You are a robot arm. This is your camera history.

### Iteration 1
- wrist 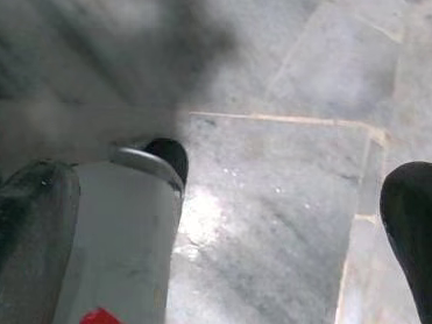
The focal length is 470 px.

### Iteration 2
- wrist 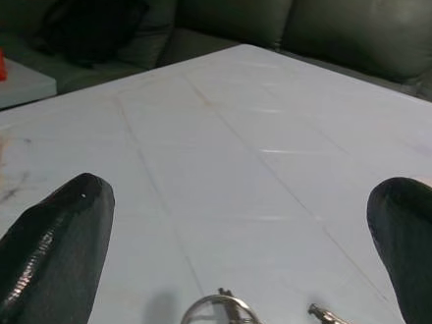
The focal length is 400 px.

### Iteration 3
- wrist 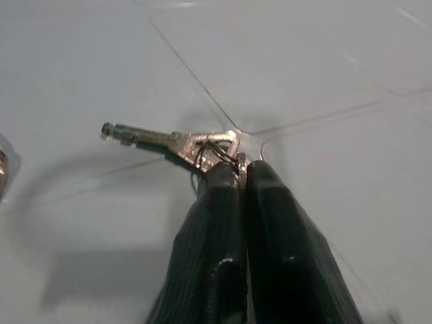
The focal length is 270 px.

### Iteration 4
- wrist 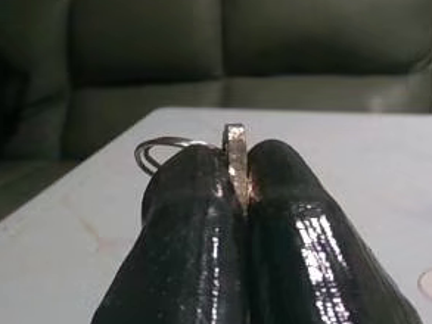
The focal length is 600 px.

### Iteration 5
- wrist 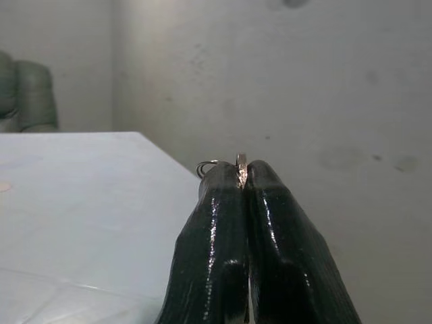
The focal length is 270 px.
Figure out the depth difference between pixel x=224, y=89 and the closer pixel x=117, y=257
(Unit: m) 0.46 meters
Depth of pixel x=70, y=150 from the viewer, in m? 0.80 meters
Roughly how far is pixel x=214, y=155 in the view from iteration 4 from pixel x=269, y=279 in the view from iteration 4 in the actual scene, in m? 0.03 meters
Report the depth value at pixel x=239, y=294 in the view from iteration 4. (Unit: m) 0.07 meters
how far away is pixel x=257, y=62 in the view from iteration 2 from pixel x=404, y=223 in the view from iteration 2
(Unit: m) 0.70 meters
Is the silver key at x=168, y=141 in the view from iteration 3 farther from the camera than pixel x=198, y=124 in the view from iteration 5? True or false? false
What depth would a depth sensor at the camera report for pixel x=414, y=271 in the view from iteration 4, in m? 0.42 meters
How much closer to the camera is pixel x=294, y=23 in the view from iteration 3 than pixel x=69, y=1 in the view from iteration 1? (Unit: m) 0.41 meters
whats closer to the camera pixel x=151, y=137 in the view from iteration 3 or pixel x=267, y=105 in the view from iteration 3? pixel x=151, y=137 in the view from iteration 3
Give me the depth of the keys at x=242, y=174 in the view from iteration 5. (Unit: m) 0.09 meters
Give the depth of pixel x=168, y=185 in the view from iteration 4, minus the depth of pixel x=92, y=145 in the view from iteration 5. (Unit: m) -0.75 meters
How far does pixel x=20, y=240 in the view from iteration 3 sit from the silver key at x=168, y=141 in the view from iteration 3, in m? 0.06 meters
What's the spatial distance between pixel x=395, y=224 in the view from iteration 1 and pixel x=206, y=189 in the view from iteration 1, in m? 0.53 meters
